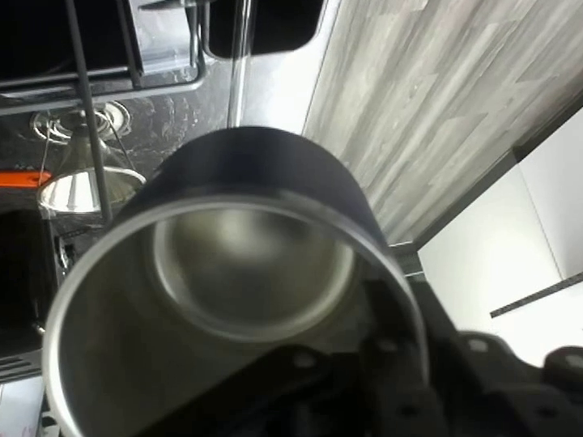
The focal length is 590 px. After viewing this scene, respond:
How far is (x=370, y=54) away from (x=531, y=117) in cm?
122.5

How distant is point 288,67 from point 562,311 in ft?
10.02

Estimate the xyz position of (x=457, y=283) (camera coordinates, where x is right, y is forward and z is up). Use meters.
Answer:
(1.202, 4.275, -0.473)

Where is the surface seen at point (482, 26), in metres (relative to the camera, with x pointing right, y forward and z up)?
(0.709, 2.241, 0.710)

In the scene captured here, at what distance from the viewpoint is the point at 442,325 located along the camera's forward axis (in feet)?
0.46

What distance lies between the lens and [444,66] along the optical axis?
2.48m

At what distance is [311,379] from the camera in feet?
0.37

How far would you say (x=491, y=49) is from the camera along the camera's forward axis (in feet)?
7.88

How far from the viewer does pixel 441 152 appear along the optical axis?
3.36m

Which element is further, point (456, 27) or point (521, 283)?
point (521, 283)

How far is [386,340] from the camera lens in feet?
0.42

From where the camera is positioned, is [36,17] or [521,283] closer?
[36,17]

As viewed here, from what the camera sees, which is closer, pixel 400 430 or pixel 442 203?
pixel 400 430

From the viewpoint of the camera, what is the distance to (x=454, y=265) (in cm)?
431.2

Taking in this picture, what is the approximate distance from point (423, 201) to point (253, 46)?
13.073 ft

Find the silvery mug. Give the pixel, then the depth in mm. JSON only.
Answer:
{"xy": [261, 157], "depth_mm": 153}

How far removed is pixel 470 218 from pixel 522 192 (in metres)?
0.61

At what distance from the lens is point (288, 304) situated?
8.78 inches
